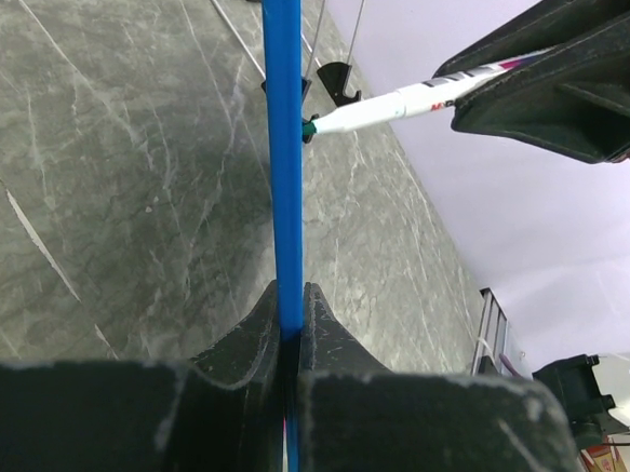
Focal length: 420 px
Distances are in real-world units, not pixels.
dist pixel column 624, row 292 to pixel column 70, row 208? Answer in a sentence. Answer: The actual distance between pixel column 624, row 292 and pixel column 70, row 208 is close to 80.5 centimeters.
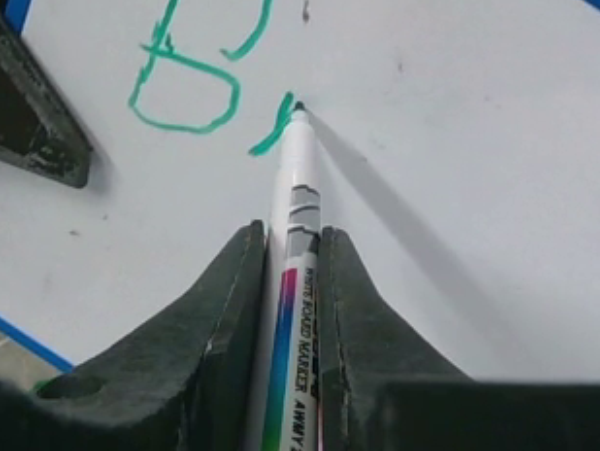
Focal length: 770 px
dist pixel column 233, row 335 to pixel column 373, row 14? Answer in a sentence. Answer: The actual distance between pixel column 233, row 335 and pixel column 373, row 14 is close to 10.4 centimeters.
